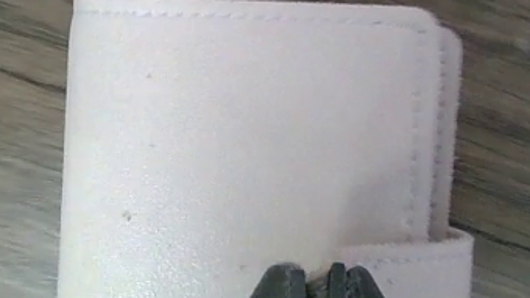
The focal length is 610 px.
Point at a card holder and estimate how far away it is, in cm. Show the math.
Position in the image: (245, 138)
Edge pixels: (61, 226), (471, 241)
Span in the image = √((471 - 61)² + (241 - 226)²) = 410 px
Physical span ≈ 8.1 cm
Depth = focal length × physical span / span in the image = 610 × 8.1 / 410 = 12.1 cm
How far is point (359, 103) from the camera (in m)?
0.11
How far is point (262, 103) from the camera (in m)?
0.11
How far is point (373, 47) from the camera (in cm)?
11.2
